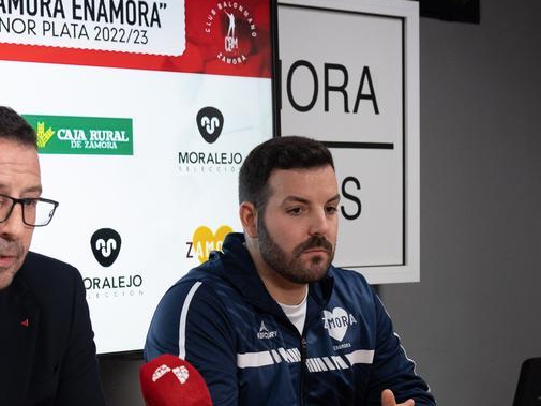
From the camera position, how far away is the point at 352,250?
3.79 metres

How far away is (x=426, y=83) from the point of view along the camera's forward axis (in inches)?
173

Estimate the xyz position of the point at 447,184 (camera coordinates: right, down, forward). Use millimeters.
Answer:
(713, -71, 4463)

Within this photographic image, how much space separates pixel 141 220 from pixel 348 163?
998 mm

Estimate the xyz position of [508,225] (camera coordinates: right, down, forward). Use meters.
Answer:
(1.00, 0.10, 4.67)

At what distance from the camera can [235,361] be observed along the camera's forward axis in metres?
2.35

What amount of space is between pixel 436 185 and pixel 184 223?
60.9 inches

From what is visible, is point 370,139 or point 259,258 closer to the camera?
point 259,258

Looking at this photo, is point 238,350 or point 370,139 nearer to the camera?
point 238,350

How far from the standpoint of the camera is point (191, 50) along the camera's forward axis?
3239 millimetres

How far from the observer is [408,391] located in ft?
8.43

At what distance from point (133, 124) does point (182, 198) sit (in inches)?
10.9

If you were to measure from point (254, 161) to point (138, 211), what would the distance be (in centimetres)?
61

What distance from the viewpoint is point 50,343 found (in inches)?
75.3

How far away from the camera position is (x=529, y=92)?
15.7ft

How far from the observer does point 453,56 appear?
4.50m

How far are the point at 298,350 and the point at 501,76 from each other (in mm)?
2567

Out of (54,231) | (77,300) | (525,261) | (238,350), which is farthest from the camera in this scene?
(525,261)

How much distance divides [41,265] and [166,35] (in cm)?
135

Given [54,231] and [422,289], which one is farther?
[422,289]

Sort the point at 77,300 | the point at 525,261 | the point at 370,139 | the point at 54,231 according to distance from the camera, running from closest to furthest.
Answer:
the point at 77,300, the point at 54,231, the point at 370,139, the point at 525,261

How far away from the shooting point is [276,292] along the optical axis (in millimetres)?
2493

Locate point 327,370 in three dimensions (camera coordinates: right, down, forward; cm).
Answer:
(13, 39, 248)
